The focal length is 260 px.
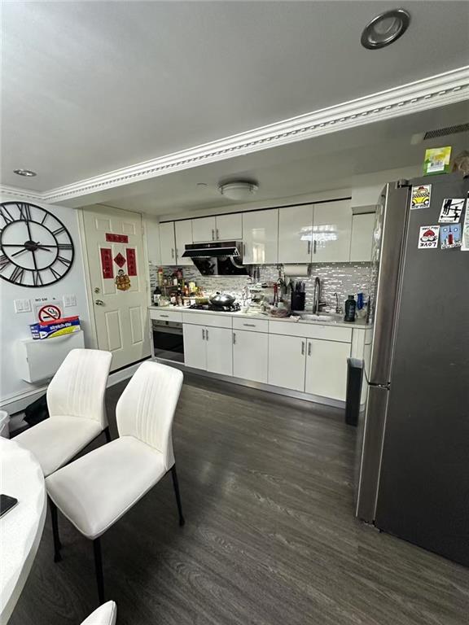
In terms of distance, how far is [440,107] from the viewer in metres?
1.14

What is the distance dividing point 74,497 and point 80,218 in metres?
2.85

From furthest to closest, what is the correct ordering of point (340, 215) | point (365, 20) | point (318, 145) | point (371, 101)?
point (340, 215), point (318, 145), point (371, 101), point (365, 20)

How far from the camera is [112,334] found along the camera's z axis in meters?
3.43

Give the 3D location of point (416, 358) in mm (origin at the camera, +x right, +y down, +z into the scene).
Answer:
(866, 219, 1220)

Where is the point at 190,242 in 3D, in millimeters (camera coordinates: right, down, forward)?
(-608, -971, 3574)

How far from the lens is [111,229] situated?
10.8 ft

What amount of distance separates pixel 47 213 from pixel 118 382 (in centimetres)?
218

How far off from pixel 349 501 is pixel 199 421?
1415 mm

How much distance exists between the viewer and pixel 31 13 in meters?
0.83

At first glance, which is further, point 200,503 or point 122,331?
point 122,331

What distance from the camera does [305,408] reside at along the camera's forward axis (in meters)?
2.73

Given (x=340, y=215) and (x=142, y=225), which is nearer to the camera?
(x=340, y=215)

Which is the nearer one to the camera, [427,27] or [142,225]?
[427,27]

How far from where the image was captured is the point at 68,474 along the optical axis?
1.26 m

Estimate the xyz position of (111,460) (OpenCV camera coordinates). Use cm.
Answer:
(-65, 79, 136)

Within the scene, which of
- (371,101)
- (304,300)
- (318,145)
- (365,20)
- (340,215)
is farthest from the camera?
(304,300)

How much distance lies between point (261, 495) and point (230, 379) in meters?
1.71

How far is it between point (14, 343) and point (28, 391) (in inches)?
20.9

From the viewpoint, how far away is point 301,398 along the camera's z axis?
9.55ft

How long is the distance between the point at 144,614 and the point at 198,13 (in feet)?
7.53

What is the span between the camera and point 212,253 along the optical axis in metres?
3.22

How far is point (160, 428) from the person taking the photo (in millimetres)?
1376
